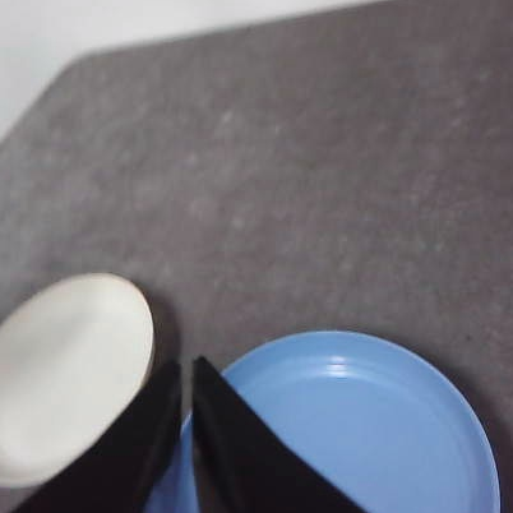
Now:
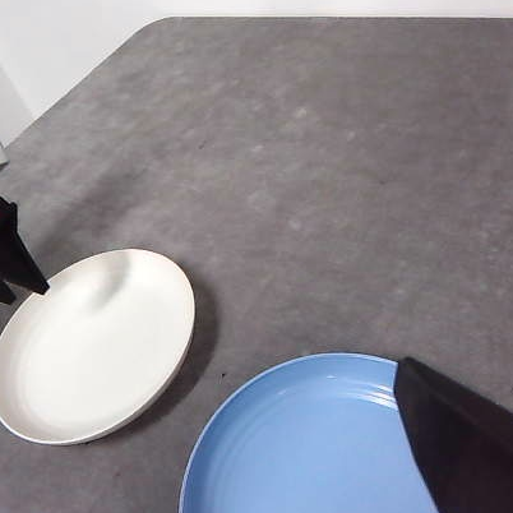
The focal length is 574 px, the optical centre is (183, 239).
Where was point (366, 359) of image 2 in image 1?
[329, 334]
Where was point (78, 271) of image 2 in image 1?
[33, 309]
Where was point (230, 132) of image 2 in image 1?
[163, 147]
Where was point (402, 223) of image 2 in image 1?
[338, 202]
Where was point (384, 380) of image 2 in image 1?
[345, 353]
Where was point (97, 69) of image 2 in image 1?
[26, 112]
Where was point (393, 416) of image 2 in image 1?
[359, 385]
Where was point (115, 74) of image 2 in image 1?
[44, 113]
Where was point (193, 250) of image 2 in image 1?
[144, 266]
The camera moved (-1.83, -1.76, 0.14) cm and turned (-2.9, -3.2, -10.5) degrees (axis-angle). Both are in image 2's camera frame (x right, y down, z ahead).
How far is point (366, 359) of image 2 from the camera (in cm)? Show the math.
Same point in image 1: (329, 334)
Lens distortion: small
Corrected for the turn = (329, 334) rotated by (2.9, 3.2, 10.5) degrees = (345, 334)
Disparity in y = 334 − 359 = -25 px
Pixels from centre = 334 − 239 = 95 px
Depth = (focal length × move down − pixels from centre × move ahead) ÷ disparity = (574 × (-1.76) − 95 × 0.14) ÷ (-25) = (-1010.24 − 13.3) ÷ (-25) = -1023.54 ÷ (-25) = 40.9 cm
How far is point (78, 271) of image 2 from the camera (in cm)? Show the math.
Same point in image 1: (33, 309)
Lens distortion: small
Corrected for the turn = (33, 309) rotated by (2.9, 3.2, 10.5) degrees = (60, 254)
Disparity in x = 60 − 78 = -18 px
Pixels from centre = 60 − 183 = -123 px
Depth = (focal length × move right − pixels from centre × move ahead) ÷ disparity = (574 × (-1.83) − (-123) × 0.14) ÷ (-18) = (-1050.42 − (-17.22)) ÷ (-18) = -1033.2 ÷ (-18) = 57.4 cm
